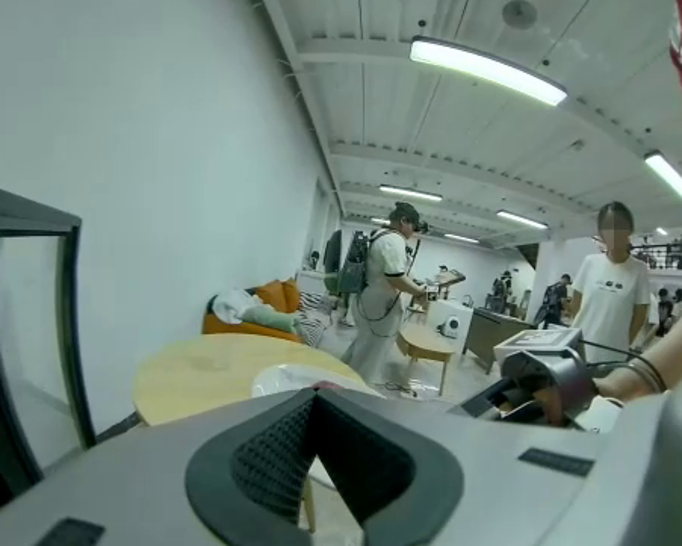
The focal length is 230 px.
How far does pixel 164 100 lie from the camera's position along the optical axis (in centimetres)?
67.0

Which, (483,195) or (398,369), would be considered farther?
(483,195)

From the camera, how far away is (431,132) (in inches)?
103.69

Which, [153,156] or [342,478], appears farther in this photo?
[153,156]

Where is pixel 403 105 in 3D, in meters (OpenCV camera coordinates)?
(0.734, -1.872, 2.230)

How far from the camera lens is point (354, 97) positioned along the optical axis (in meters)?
2.240

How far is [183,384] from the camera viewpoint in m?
0.396

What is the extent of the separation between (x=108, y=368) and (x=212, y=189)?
3.593 feet

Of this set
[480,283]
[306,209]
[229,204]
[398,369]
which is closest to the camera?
[229,204]

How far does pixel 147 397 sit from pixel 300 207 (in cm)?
297.2

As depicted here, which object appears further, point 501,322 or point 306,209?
point 306,209

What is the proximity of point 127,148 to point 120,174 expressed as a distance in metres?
0.106

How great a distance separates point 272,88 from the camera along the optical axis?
1.559 m

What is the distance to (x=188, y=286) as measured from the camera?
1.144 m

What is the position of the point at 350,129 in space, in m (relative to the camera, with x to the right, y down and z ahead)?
(0.165, -2.015, 2.929)

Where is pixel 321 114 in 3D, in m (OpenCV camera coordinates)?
(-0.203, -1.996, 2.538)

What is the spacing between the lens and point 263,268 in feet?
7.266

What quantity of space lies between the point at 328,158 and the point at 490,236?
3.627m

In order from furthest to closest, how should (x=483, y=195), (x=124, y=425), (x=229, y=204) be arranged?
(x=483, y=195), (x=229, y=204), (x=124, y=425)

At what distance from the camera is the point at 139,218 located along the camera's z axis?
2.411 feet

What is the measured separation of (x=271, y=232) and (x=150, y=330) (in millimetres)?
1542

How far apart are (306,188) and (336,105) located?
3.868ft

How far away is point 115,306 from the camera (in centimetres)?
67.4
